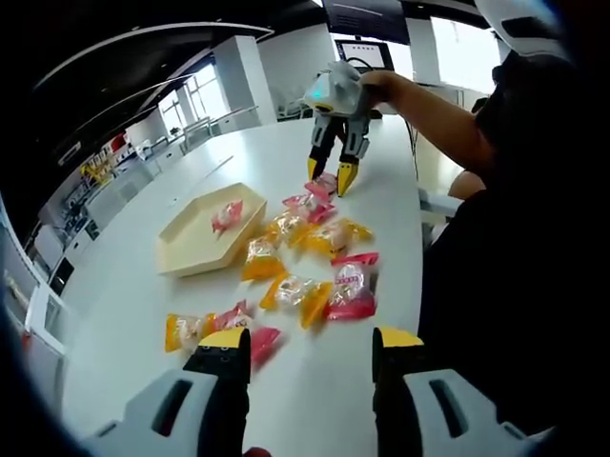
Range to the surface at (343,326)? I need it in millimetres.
roughly 166 millimetres
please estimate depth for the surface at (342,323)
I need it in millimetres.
roughly 168 millimetres
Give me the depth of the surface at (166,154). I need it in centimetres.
roughly 177.6 centimetres
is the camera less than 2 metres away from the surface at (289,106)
no
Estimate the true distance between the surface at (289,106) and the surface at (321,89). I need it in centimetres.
roughly 276.3 centimetres
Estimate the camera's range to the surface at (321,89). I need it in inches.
roughly 8.8 inches
